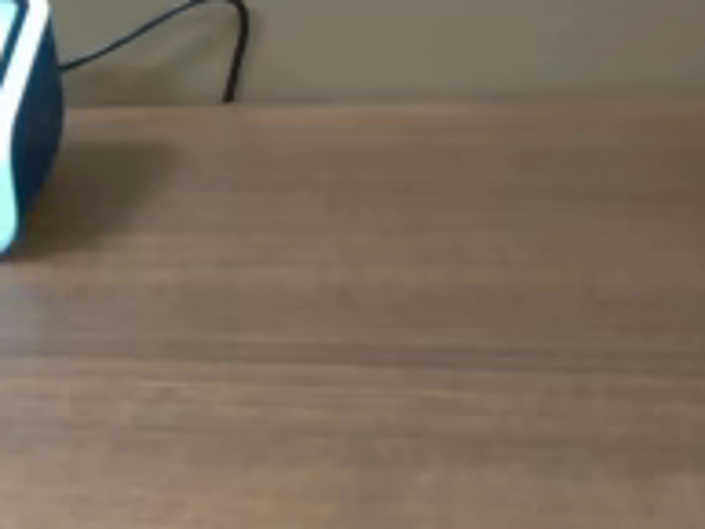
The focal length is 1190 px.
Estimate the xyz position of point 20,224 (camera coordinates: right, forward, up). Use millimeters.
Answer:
(-145, 511, 18)

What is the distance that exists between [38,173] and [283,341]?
161 millimetres

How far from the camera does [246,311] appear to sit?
46.9cm

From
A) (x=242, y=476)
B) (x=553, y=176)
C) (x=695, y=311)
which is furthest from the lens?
(x=553, y=176)

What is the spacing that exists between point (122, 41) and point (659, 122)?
28.5 centimetres

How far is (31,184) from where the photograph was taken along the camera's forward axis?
20.63 inches

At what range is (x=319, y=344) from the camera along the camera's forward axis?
446 millimetres

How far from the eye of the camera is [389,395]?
1.372 ft

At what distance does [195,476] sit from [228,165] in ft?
0.722

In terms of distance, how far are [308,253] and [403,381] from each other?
96mm

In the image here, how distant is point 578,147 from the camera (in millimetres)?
566

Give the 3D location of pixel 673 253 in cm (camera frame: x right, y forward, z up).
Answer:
(12.8, 48.1, 0.5)

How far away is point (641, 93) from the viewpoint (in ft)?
2.012

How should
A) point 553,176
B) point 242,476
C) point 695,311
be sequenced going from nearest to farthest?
point 242,476
point 695,311
point 553,176

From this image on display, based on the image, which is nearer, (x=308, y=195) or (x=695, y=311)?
(x=695, y=311)

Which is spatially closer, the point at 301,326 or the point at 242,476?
the point at 242,476

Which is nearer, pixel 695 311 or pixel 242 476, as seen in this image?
pixel 242 476

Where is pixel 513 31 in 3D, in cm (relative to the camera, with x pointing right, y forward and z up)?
(8.3, 61.1, 12.2)

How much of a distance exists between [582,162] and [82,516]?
29.0 cm

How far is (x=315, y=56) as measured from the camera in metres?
0.630

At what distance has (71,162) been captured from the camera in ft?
1.944

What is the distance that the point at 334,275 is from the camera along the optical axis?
1.592ft

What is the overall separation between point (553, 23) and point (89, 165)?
0.812ft
